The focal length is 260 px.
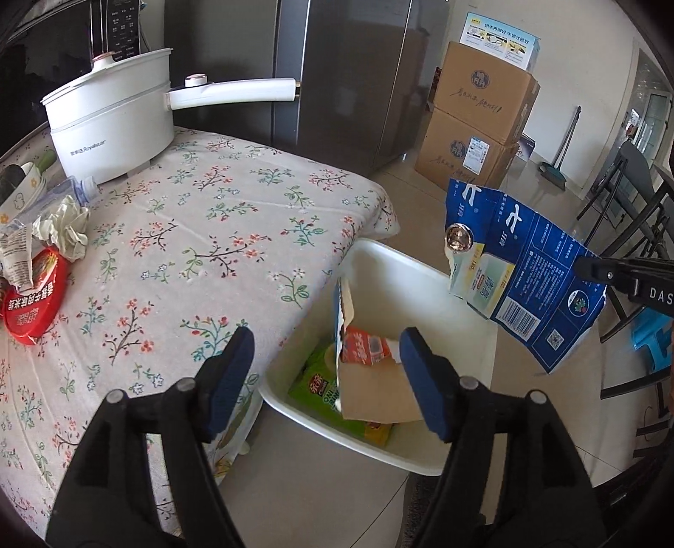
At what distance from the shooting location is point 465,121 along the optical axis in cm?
74.5

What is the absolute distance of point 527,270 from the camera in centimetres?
18.8

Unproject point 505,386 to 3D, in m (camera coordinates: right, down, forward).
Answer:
(0.406, 0.273, 0.488)

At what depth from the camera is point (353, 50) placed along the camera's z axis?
39.1 cm

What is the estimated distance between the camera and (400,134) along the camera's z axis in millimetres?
876

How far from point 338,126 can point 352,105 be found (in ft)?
0.22

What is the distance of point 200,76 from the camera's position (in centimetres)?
25.9

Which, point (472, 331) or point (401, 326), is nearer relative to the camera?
point (472, 331)

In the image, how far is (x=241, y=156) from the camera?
1.077ft

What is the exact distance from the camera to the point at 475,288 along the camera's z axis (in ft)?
0.78

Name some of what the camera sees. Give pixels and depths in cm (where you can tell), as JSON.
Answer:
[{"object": "red lid", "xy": [35, 300]}, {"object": "flattened blue milk carton", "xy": [528, 275], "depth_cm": 18.8}, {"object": "green packet", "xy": [315, 389], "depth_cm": 38.7}, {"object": "white electric pot", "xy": [111, 122]}, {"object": "white bin", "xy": [422, 275], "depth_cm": 31.1}, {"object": "floral table", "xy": [201, 236], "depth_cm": 22.2}]

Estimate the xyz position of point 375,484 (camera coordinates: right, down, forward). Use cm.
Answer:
(7.2, 37.1, 34.6)

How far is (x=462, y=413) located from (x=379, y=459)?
148mm

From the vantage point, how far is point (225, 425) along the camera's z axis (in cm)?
6.9

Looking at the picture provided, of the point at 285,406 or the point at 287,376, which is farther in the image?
the point at 287,376

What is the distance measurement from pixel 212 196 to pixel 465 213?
264 mm

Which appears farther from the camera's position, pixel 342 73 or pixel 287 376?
pixel 342 73

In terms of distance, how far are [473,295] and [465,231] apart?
2.77 inches
